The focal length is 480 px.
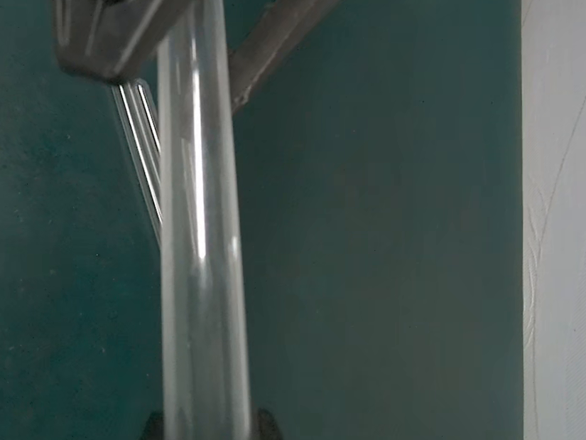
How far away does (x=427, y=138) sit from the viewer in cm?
57.1

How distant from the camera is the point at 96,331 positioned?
310 mm

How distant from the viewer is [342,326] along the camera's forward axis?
0.459m

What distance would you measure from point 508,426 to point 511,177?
0.909ft

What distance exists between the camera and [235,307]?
10.7cm

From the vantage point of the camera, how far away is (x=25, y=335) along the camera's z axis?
0.279 m

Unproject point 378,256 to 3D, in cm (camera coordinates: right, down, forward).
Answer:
(7.9, 3.1, 50.0)

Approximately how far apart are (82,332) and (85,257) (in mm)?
45

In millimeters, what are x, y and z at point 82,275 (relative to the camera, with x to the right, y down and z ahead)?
(-141, 35, 305)

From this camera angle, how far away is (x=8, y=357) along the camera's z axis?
0.273m

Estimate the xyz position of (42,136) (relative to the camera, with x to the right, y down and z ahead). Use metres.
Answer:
(-0.167, -0.052, 0.292)

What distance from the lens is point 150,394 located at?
0.333 meters

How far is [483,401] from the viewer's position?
58.5 centimetres

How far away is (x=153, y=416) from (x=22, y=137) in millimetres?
259

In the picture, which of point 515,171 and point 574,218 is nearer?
point 574,218

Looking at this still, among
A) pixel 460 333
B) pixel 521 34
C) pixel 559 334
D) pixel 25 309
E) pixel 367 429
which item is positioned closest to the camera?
pixel 25 309

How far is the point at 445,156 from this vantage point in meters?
0.588

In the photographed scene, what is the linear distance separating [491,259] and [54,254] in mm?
506

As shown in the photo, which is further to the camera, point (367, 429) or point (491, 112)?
point (491, 112)

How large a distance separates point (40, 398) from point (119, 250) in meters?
0.099

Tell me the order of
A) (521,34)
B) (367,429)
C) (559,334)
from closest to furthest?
(367,429) < (559,334) < (521,34)

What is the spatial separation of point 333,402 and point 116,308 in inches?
8.52

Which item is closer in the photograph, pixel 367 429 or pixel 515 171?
pixel 367 429
